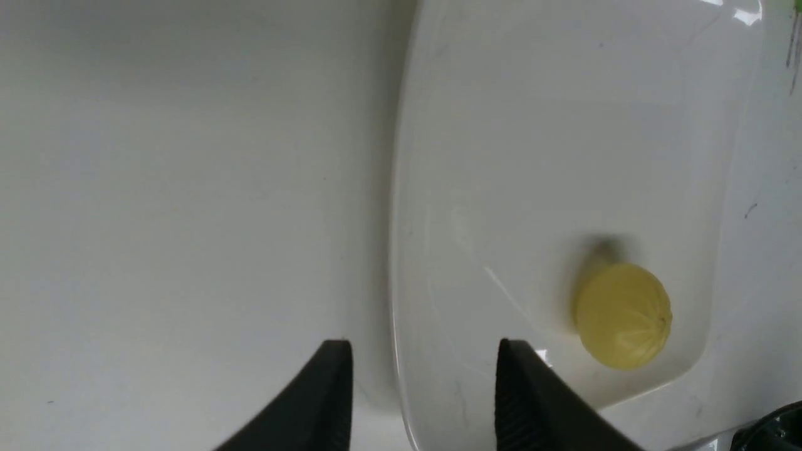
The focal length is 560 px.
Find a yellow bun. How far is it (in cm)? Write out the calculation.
Location: (624, 316)
Edges: (600, 270), (647, 363)
Size in pixels = sqrt((647 - 600)^2 + (363 - 270)^2) = 104 px
Actual size: about 5.2 cm
Distance = focal length * actual size / size in pixels = 560 * 5.2 / 104 = 28.0 cm
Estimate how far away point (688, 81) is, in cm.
31.9
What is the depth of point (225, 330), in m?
0.201
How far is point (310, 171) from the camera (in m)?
0.207
